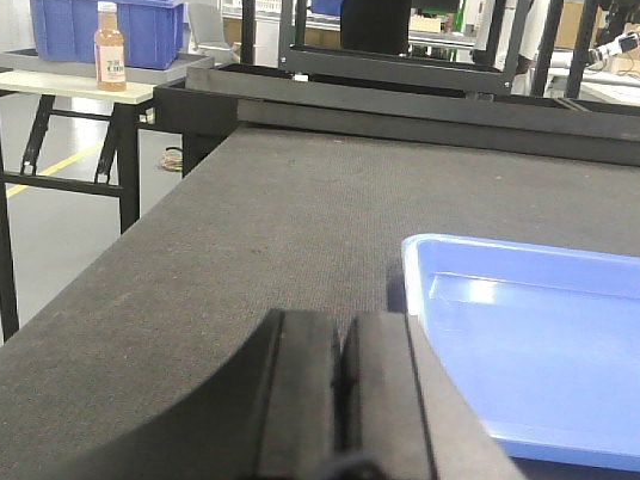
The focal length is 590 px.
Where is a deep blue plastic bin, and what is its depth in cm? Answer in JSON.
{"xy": [151, 19], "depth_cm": 137.3}
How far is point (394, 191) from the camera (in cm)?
75.3
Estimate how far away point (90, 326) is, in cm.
39.9
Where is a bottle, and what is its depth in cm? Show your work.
Location: (109, 40)
Endpoints: (107, 1), (111, 90)
Apparent span = sqrt((111 - 107)^2 + (90 - 1)^2) = 89 px
Physical span ≈ 19.7 cm
Distance = focal length * physical span / apparent span = 590 * 19.7 / 89 = 130.6 cm
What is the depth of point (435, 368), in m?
0.096
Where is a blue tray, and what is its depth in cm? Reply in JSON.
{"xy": [586, 356], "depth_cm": 42.6}
